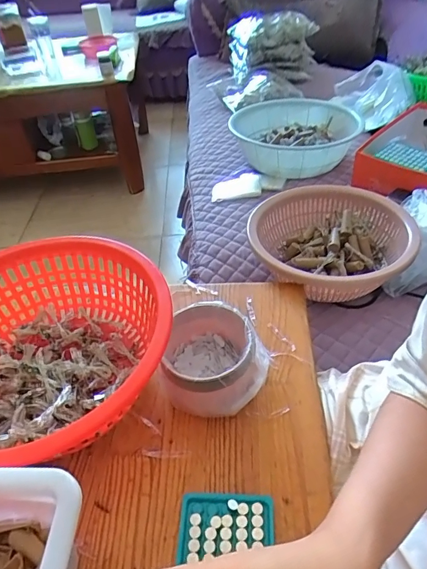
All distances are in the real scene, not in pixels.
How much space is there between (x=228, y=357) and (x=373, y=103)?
822 mm

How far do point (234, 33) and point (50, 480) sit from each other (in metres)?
1.381

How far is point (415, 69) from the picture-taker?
109.6 cm

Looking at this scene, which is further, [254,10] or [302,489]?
[254,10]

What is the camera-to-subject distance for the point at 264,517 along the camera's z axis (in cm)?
42.3

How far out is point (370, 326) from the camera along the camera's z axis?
69.4cm

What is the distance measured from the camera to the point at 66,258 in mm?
602

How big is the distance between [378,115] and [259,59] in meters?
0.471

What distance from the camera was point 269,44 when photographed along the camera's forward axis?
126.8 centimetres

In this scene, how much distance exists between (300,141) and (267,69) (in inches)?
18.22

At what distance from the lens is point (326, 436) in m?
0.489

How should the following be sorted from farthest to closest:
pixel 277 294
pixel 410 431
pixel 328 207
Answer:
1. pixel 328 207
2. pixel 277 294
3. pixel 410 431

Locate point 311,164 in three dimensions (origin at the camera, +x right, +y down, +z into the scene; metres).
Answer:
(0.220, -0.269, 0.928)

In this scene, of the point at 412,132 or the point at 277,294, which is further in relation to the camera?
the point at 412,132

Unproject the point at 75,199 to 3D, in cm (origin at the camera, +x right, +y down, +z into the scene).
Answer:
(-61.6, -38.0, 185.6)

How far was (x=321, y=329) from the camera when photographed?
71.5 centimetres

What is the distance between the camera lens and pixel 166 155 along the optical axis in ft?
6.642

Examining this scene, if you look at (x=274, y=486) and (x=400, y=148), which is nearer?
(x=274, y=486)

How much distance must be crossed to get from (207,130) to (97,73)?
54.7 cm

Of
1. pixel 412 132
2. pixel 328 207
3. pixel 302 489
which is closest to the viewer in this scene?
pixel 302 489

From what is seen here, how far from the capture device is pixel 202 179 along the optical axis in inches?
42.10

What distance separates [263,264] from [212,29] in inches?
42.89

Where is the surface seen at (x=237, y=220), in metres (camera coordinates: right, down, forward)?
(0.053, -0.141, 0.911)
